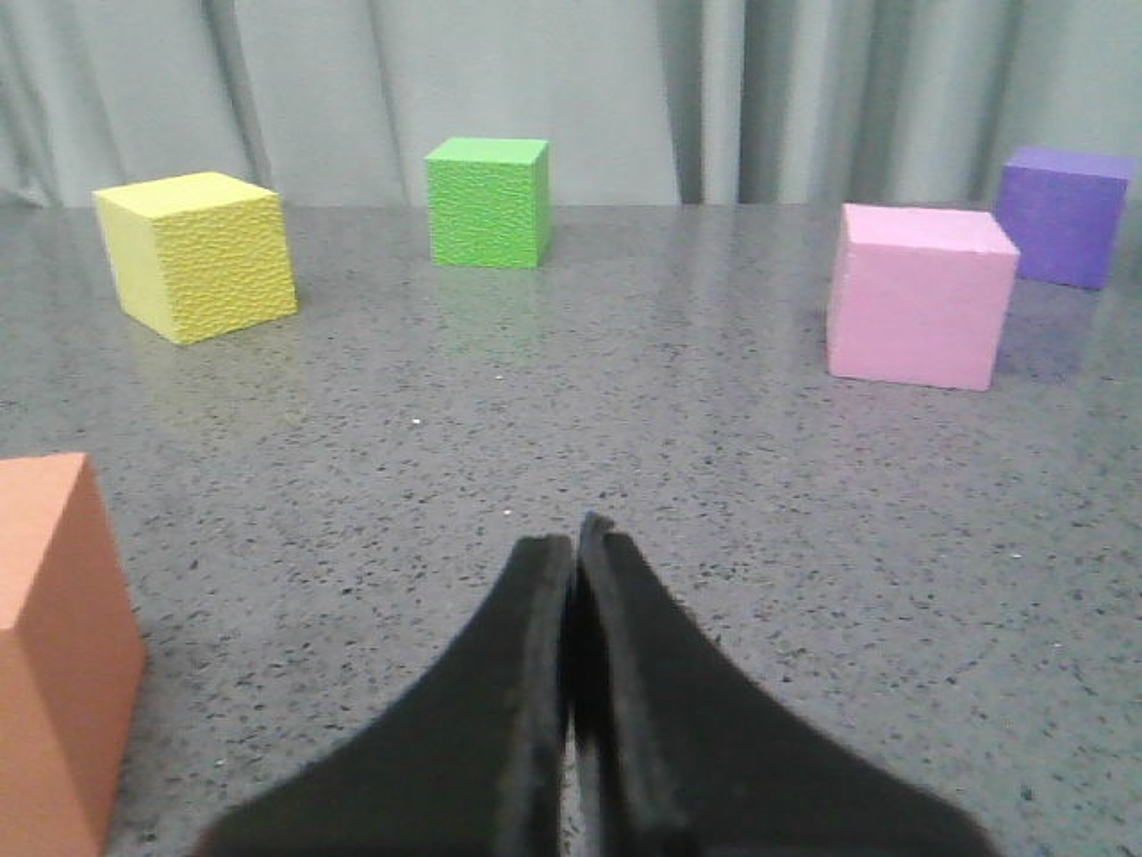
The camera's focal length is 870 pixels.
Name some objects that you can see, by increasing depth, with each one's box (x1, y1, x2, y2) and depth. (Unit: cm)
- orange block: [0, 453, 145, 857], 17.4 cm
- pink block: [828, 204, 1019, 389], 35.2 cm
- yellow block: [95, 173, 296, 345], 39.0 cm
- purple block: [994, 146, 1137, 287], 46.6 cm
- green block: [426, 137, 551, 268], 48.1 cm

